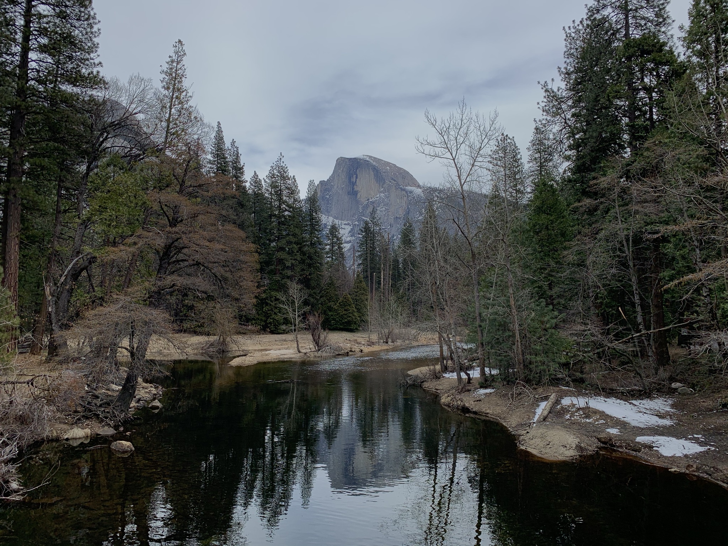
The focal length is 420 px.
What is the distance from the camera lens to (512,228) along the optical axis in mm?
17281

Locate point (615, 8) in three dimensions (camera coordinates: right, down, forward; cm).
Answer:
(1063, -1118, 1766)

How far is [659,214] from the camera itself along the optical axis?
13.2 meters

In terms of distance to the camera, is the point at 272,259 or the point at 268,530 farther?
the point at 272,259

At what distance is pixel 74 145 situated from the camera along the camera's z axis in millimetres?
16391

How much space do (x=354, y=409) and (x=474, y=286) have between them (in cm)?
726

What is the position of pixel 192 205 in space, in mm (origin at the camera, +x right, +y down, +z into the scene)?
(-6434, -2522, 15641)

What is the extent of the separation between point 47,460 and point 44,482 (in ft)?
5.32

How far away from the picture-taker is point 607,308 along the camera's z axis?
708 inches

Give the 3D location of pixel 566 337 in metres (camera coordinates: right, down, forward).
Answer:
(7.25, 2.32, 14.99)

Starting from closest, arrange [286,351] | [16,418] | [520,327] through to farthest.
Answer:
1. [16,418]
2. [520,327]
3. [286,351]

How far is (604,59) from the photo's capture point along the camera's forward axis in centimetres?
1786

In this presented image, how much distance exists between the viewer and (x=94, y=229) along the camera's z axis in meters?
16.9

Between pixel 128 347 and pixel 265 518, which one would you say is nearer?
pixel 265 518

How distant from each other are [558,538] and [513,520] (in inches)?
34.0

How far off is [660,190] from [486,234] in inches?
263

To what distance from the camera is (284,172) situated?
155ft

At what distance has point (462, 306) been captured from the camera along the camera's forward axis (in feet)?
72.8

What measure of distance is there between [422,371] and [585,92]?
51.7 feet

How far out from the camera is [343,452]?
1190 centimetres

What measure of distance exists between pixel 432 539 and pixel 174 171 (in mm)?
15509

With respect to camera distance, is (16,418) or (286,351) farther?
(286,351)

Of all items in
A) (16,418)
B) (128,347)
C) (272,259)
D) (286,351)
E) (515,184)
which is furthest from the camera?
(272,259)
